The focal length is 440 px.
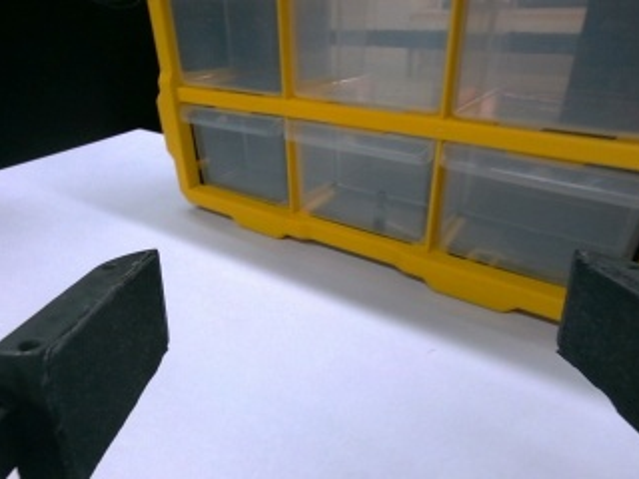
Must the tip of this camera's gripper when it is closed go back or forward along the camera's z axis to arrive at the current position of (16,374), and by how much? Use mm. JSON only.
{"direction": "back", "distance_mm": 53}

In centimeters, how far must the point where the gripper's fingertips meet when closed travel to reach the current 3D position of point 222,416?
15.2

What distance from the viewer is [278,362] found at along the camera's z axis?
0.834ft

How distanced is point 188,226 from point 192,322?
14.5 cm

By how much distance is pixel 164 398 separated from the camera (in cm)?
23.5

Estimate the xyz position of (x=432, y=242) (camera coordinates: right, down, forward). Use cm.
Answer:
(8.0, 0.2, 30.6)

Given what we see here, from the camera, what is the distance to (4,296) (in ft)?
1.063

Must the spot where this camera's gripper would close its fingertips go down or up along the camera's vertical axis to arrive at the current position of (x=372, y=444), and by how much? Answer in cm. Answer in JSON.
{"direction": "down", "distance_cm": 9.1}

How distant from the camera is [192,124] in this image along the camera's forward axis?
40.0 cm

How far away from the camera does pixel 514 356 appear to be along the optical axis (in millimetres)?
249

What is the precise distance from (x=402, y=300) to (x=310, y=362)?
8.3cm

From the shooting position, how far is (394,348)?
0.259 m

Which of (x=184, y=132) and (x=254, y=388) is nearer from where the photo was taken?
(x=254, y=388)

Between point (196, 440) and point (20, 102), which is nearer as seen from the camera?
point (196, 440)

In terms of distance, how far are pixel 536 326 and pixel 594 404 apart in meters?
0.060

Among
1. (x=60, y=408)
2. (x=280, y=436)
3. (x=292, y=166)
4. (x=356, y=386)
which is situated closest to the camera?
(x=60, y=408)

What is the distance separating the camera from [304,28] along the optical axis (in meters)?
0.294

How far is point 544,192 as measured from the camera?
0.252 meters

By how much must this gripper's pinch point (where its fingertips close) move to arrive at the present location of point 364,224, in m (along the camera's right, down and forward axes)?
(0.025, -0.018, 0.225)

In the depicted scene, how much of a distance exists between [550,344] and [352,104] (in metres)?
0.198

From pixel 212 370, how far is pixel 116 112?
131.8 cm

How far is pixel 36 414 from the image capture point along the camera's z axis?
0.201 feet

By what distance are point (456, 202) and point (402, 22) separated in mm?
116

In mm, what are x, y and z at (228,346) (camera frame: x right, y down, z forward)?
(-56, 66, 268)

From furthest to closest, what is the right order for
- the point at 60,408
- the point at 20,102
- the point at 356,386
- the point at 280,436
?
the point at 20,102, the point at 356,386, the point at 280,436, the point at 60,408

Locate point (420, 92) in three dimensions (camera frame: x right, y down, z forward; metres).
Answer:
(0.063, -0.091, 0.268)

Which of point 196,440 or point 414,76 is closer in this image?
point 196,440
